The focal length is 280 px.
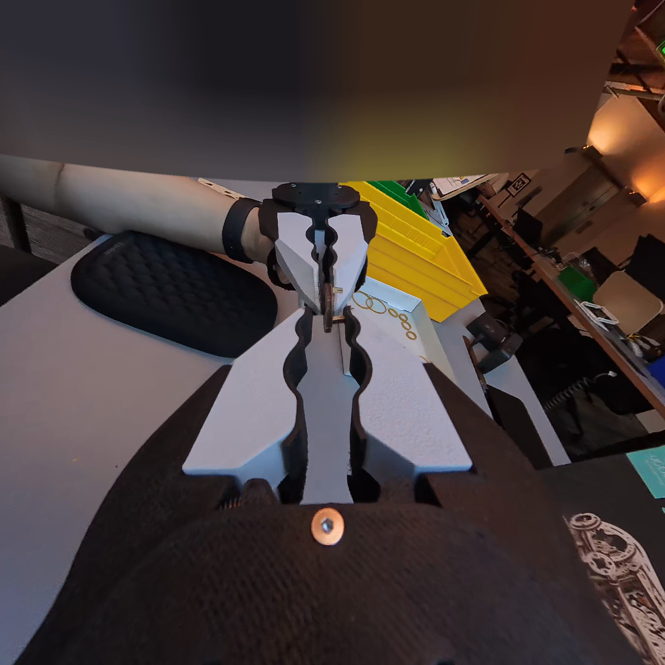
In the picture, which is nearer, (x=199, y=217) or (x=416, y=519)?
(x=416, y=519)

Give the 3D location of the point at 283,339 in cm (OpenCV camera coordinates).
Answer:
(-1.9, 0.3, 10.7)

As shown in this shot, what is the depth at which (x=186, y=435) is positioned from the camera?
0.233ft

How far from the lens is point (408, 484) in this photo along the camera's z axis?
0.06m

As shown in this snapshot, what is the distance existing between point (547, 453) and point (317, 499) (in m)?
0.44

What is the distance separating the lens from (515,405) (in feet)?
1.68

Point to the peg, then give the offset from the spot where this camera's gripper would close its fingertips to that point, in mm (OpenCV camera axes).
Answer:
(337, 318), offset (4, 6, -13)

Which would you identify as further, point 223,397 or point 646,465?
point 646,465

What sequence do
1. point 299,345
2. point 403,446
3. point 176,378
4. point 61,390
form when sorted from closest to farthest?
1. point 403,446
2. point 299,345
3. point 61,390
4. point 176,378

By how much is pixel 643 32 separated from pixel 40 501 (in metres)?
6.53

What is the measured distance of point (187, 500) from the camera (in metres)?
0.06

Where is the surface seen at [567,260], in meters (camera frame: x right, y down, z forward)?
(1.910, -0.585, 2.271)

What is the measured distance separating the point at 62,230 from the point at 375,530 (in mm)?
1518

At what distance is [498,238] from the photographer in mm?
2445

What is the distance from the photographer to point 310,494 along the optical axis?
0.788 feet

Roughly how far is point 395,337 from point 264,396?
0.39 m

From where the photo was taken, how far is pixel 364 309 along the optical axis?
18.14 inches

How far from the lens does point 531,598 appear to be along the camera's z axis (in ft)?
0.14
